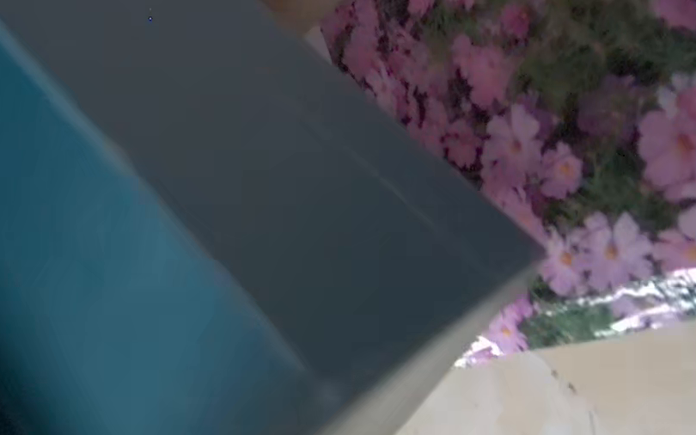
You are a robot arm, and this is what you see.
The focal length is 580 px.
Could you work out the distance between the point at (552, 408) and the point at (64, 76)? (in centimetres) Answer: Roughly 14.6 cm.
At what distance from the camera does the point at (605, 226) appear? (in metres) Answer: About 0.147 m from the camera.
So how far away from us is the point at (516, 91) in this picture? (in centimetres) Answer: Maybe 15.5 cm.
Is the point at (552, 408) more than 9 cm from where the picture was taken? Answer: yes
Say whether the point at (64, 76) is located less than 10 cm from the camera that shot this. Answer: yes
